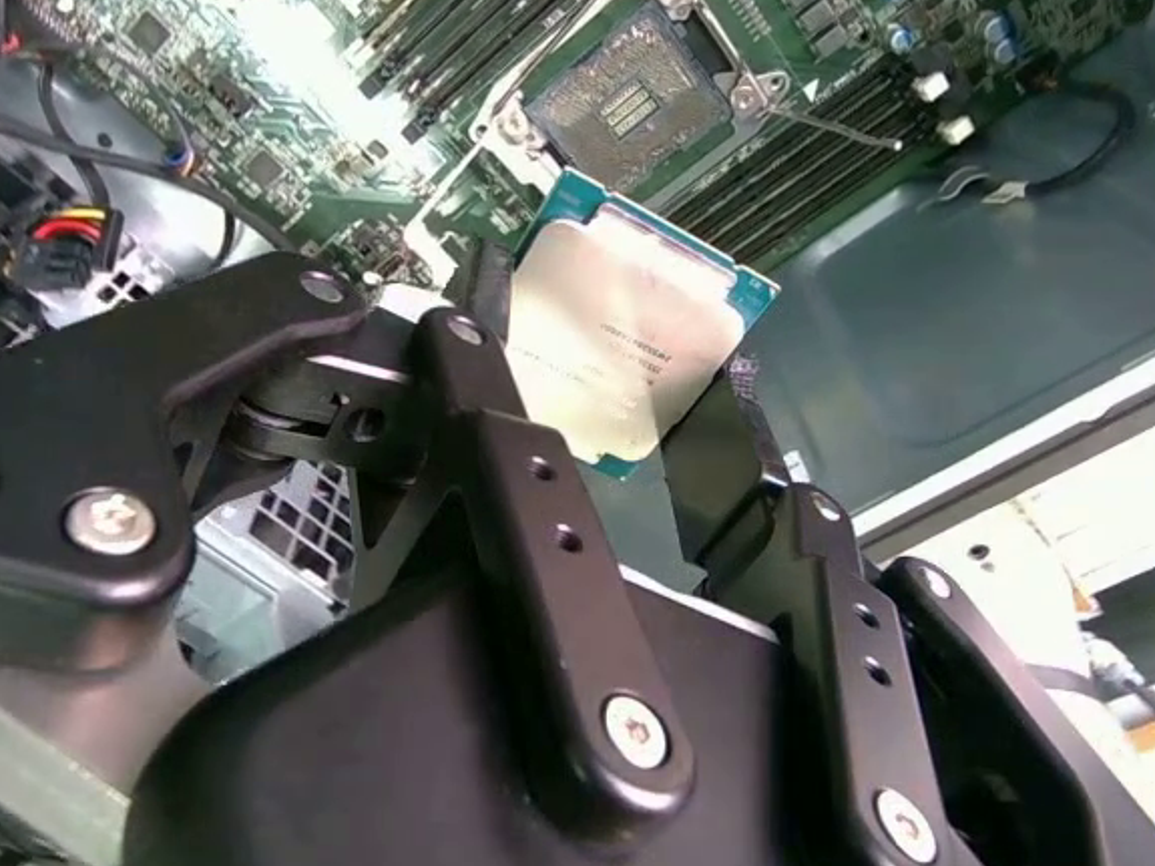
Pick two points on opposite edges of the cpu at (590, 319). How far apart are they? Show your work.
True size ≈ 4.2 cm
Endpoints: (511, 273), (703, 386)
Apparent size = √((703 − 511)² + (386 − 273)²) = 223 px
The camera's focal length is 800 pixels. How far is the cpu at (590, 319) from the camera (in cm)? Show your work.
Distance from the camera = focal length × true size / apparent size = 800 × 4.2 / 223 = 15.1 cm
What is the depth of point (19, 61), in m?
0.283
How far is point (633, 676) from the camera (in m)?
0.067
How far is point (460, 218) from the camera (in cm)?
31.8
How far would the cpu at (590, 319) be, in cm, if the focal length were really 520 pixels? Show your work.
Distance from the camera = focal length × true size / apparent size = 520 × 4.2 / 223 = 9.8 cm
